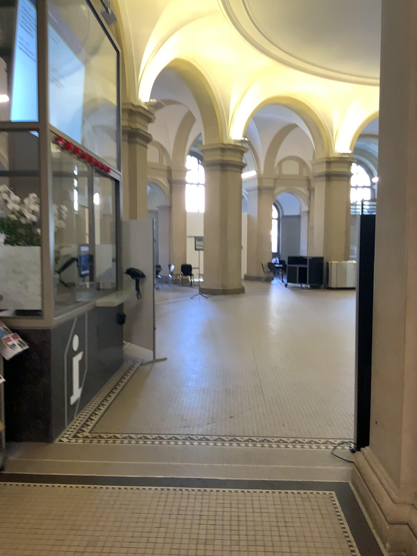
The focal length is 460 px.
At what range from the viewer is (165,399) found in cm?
453

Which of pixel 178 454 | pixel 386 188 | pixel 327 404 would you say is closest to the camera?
pixel 386 188

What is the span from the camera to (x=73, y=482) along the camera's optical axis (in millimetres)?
3021

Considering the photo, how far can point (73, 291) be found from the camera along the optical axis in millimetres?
4598

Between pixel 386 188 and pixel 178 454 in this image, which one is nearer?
pixel 386 188

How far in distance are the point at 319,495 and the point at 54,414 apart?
2090 millimetres

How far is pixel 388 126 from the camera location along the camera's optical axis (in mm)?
2613

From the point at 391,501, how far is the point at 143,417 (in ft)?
7.51

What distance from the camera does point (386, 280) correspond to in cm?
270

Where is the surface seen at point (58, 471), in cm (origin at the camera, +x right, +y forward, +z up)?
(-102, 316, -136)

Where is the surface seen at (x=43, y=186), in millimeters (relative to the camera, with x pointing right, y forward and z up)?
(-1264, 3557, 655)

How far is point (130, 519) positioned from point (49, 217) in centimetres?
223

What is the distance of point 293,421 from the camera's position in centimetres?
405

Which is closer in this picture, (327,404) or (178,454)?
(178,454)

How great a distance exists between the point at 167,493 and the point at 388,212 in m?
2.17

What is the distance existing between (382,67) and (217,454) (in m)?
2.79

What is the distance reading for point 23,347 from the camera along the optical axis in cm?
353

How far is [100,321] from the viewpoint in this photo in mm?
4871

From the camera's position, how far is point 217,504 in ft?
9.09

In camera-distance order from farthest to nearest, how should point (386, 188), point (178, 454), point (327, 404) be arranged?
1. point (327, 404)
2. point (178, 454)
3. point (386, 188)

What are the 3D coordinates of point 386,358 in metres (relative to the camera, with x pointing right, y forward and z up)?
(1.03, 2.66, -0.50)

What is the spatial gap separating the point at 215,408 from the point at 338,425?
1.12 metres
